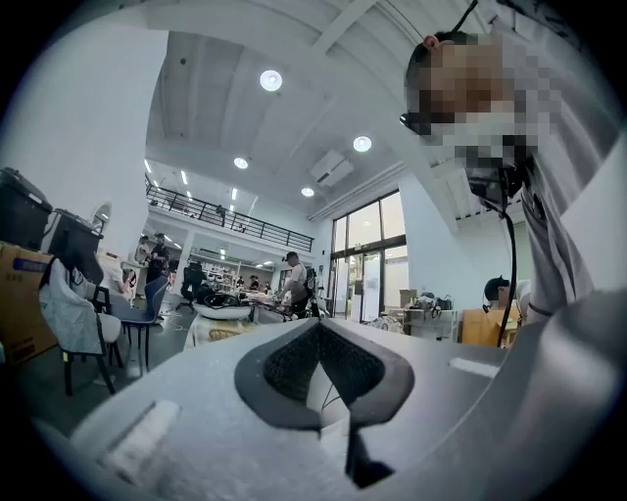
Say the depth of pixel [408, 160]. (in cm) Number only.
138.4
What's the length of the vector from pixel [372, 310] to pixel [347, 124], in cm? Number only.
592.1
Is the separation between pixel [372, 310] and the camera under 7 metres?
Yes.
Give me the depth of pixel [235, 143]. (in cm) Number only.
475.3
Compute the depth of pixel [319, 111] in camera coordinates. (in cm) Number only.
359.4
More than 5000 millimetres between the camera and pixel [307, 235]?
Yes.
